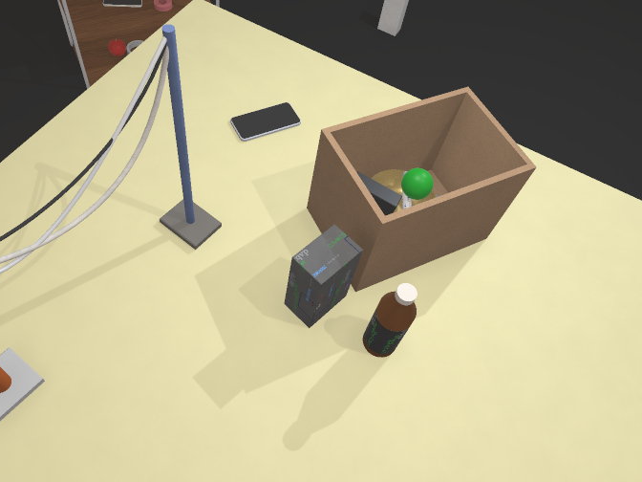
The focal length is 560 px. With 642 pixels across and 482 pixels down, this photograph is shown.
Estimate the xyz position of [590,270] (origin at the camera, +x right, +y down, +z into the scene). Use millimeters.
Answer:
(528, 57, 1108)

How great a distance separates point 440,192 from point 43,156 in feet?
2.596

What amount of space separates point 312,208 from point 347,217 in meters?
0.146

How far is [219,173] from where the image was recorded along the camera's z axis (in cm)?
111.7

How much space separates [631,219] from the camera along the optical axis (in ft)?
3.913

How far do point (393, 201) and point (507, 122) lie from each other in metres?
1.734

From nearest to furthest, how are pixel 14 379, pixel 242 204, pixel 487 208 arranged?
pixel 14 379, pixel 487 208, pixel 242 204

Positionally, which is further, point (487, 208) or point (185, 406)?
point (487, 208)

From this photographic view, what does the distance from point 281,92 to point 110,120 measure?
0.372 metres

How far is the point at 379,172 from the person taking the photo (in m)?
1.060

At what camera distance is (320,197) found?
1.016 m

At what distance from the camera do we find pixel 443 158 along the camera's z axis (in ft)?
3.732

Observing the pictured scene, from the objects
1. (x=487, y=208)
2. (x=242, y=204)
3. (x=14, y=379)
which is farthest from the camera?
(x=242, y=204)

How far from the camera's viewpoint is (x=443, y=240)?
3.313 feet

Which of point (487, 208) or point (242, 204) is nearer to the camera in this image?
point (487, 208)

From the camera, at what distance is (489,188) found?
913mm

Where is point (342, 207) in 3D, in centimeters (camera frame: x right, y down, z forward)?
(3.6, -5.7, 94.2)

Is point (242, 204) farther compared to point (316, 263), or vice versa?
point (242, 204)

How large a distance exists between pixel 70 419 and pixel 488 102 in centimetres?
222.8

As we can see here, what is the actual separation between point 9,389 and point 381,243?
60.4cm

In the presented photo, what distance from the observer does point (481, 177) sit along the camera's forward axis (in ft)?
3.444

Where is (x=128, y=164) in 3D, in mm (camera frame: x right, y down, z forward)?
(-267, -106, 778)

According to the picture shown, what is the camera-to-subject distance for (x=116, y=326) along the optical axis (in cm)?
92.1
